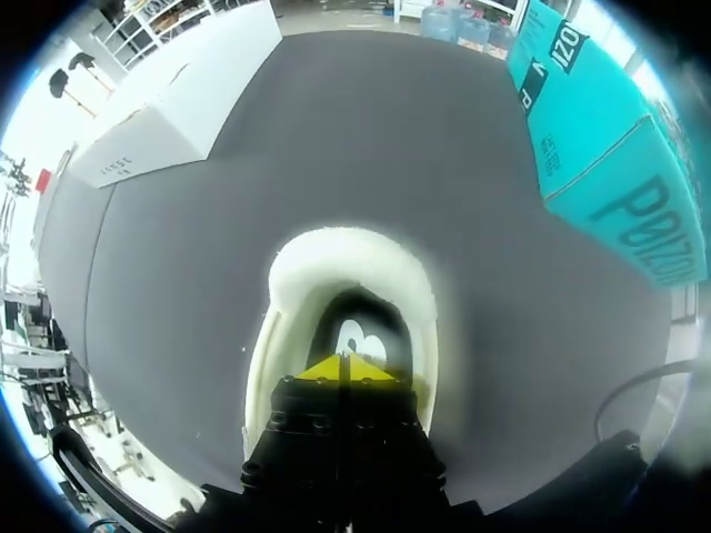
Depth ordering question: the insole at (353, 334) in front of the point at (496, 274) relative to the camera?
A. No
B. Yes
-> B
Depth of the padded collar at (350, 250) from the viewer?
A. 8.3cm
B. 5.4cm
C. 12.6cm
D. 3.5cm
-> B
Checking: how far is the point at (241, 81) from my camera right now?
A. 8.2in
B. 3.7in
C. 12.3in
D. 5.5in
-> A
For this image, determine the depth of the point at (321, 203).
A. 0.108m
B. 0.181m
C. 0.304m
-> B
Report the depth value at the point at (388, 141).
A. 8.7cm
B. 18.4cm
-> B
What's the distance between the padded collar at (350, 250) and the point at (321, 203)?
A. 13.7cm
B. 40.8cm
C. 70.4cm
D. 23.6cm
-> A
